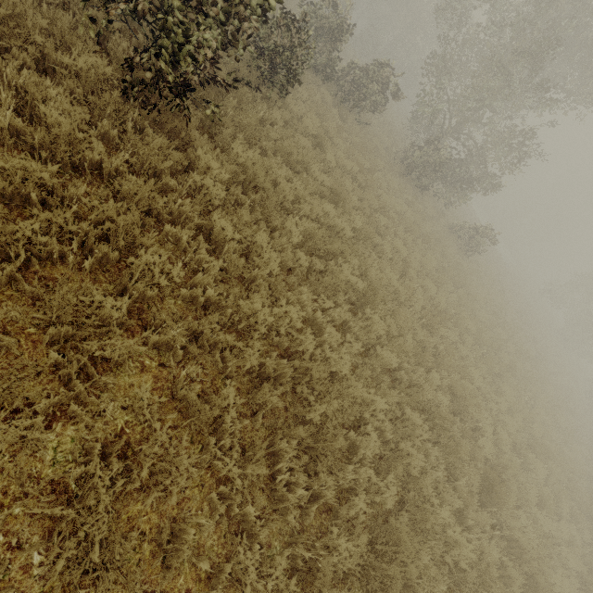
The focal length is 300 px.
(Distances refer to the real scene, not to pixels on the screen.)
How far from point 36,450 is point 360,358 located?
16.6ft

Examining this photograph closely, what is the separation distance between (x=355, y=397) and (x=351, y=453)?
997 millimetres

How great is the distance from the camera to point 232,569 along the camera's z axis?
3123 millimetres

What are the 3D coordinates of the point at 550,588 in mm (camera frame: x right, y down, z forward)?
(5358, 6158, 6246)

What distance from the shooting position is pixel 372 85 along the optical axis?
1373cm

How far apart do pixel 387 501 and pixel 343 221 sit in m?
6.00

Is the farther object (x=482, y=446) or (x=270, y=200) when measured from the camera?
(x=482, y=446)

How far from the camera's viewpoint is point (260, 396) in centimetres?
391

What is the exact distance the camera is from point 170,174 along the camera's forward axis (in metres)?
5.21

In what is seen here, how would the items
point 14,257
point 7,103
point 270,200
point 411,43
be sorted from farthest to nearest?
1. point 411,43
2. point 270,200
3. point 7,103
4. point 14,257

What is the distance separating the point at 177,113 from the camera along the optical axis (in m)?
5.66

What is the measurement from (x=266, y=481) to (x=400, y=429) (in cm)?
296

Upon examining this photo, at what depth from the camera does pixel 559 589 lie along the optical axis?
6.77 metres

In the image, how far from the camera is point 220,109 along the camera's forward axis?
6801 millimetres

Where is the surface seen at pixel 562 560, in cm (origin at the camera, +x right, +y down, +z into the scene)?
(720, 713, 802)

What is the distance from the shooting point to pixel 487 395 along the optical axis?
32.2 ft

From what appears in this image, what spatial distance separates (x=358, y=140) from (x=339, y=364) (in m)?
11.9

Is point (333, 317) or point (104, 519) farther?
point (333, 317)

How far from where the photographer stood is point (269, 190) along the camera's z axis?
6.52 meters

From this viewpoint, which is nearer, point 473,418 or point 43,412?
point 43,412

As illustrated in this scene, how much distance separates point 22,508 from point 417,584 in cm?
513

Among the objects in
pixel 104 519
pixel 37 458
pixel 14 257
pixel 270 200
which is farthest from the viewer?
pixel 270 200
